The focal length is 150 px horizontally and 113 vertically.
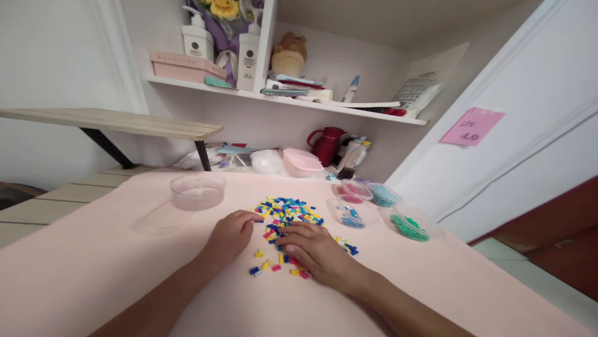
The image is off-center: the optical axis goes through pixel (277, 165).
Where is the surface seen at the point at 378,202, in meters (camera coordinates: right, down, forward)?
(0.331, 0.159, 0.484)

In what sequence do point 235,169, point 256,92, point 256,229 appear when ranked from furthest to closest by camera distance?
1. point 235,169
2. point 256,92
3. point 256,229

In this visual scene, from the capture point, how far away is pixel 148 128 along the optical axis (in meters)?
0.280

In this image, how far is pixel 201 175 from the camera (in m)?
0.416

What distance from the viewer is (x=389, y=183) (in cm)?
57.7

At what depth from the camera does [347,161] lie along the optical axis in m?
0.724

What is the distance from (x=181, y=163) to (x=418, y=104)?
85.6 centimetres

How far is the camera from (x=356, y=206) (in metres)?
0.457

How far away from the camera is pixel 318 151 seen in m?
0.787

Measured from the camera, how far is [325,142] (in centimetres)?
76.8

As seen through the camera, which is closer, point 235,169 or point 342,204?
point 342,204

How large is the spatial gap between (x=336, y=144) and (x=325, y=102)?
384mm

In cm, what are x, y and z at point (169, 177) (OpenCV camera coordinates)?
(-27.8, 3.9, 37.8)

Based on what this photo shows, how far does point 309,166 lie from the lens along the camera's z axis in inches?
23.27

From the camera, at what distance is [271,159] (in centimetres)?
62.7

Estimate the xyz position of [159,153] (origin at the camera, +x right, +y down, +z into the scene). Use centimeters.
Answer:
(-39.9, -5.5, 49.7)

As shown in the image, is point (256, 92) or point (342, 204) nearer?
point (256, 92)

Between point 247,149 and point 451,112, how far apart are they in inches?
31.19

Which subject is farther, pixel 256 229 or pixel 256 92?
pixel 256 92

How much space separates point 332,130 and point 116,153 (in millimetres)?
819

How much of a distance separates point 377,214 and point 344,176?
25.7cm

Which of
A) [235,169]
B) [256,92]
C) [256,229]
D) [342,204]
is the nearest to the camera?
[256,229]

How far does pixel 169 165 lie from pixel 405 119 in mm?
832
